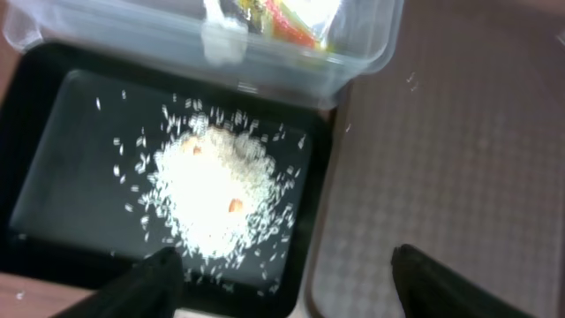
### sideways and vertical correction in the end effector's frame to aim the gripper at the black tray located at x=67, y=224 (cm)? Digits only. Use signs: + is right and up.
-19.5, -9.4

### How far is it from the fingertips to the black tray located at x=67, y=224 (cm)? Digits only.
25.4

